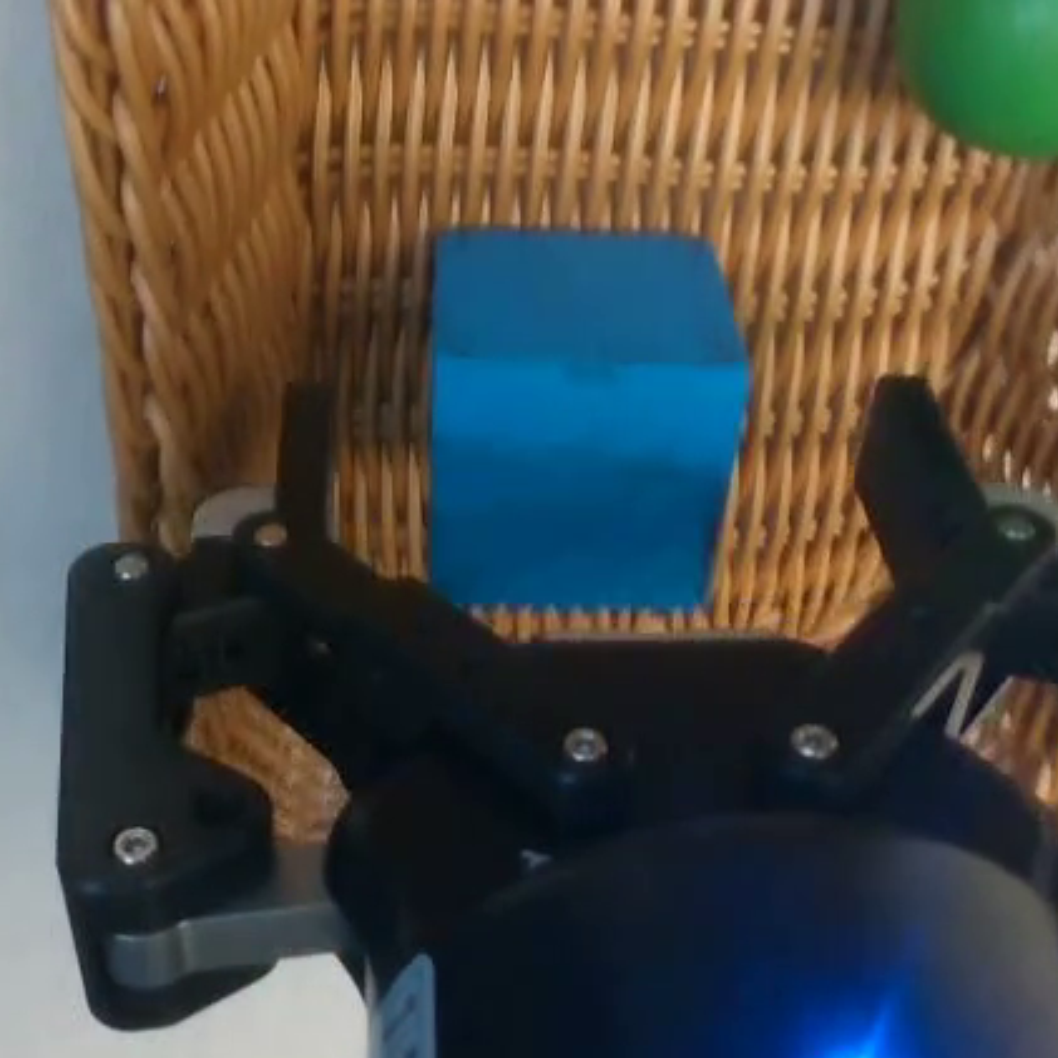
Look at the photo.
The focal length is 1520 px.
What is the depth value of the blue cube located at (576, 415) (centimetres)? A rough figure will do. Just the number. 24
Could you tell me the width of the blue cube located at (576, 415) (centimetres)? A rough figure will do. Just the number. 5
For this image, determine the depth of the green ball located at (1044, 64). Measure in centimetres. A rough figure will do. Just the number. 22
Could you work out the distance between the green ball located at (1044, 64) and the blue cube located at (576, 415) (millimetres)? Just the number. 82
